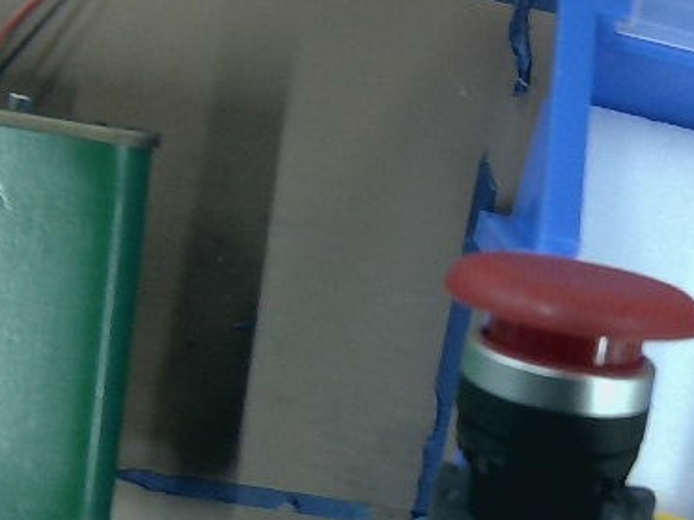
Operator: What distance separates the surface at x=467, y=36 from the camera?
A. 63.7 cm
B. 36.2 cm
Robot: B.
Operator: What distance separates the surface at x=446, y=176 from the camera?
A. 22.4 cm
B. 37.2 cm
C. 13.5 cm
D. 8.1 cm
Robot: B.
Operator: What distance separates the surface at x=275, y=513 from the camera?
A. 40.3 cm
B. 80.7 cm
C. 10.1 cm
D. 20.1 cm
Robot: A.
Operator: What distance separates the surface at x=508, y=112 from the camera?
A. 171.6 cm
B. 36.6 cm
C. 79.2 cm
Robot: B.
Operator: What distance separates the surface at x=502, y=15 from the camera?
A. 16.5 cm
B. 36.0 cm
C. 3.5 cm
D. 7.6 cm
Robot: B.
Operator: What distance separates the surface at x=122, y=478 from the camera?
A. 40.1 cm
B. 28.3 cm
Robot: A.
